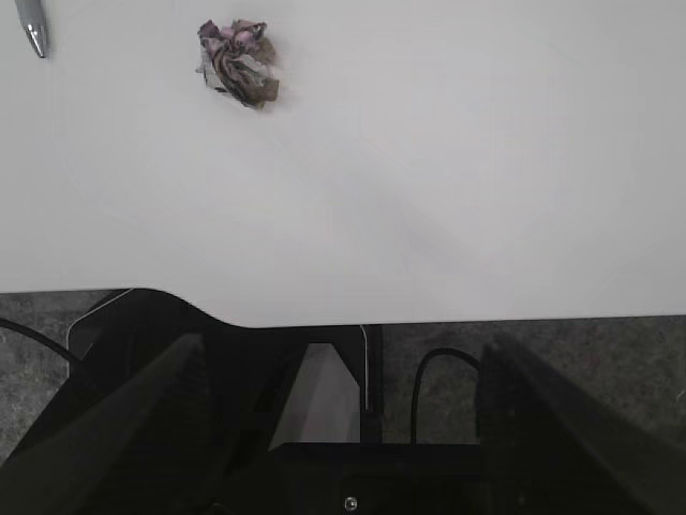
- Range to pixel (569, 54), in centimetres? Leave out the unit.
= 27
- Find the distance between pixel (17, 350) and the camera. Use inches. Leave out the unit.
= 44
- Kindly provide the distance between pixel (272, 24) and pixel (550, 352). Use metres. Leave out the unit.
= 0.97
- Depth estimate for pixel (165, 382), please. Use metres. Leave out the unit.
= 0.09
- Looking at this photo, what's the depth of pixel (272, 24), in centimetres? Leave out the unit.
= 28
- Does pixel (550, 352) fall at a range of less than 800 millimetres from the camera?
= nope
